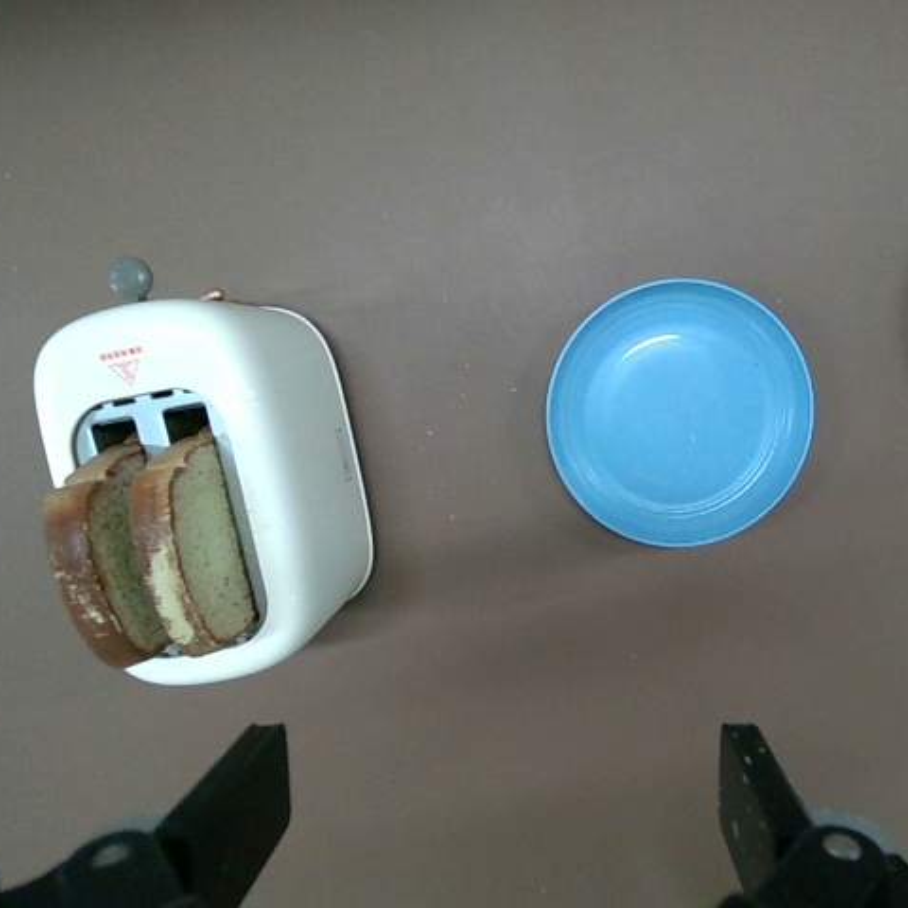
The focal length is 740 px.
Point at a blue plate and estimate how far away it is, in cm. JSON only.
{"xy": [680, 398], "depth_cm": 55.9}
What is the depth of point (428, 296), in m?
0.555
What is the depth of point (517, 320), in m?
0.558
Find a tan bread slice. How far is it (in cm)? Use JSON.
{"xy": [188, 538], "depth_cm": 36.0}
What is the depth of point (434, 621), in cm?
59.0
